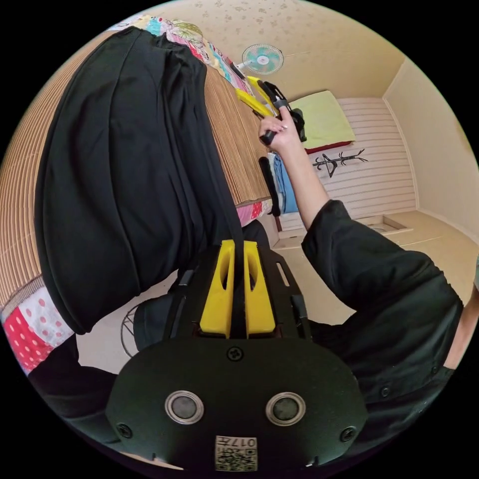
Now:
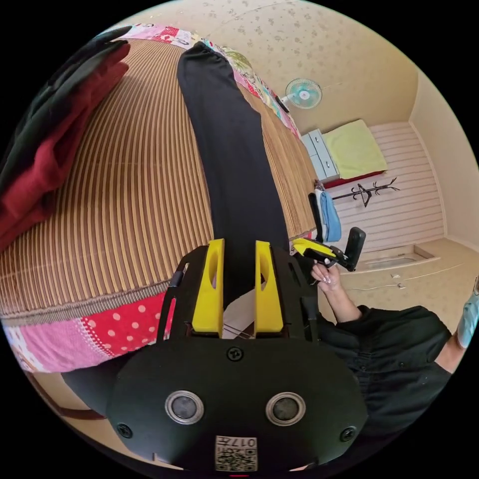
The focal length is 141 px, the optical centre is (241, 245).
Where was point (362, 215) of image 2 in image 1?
[327, 185]
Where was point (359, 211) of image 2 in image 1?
[323, 182]
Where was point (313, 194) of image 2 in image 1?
[264, 158]
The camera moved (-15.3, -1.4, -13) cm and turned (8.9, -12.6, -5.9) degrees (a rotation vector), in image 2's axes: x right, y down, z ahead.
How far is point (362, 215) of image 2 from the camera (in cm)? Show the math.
Match in image 1: (327, 185)
Lens distortion: too large to triangulate
Depth by eye ≈ 204.9 cm
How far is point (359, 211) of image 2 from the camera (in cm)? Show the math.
Match in image 1: (323, 182)
Lens distortion: too large to triangulate
Depth by eye ≈ 208.4 cm
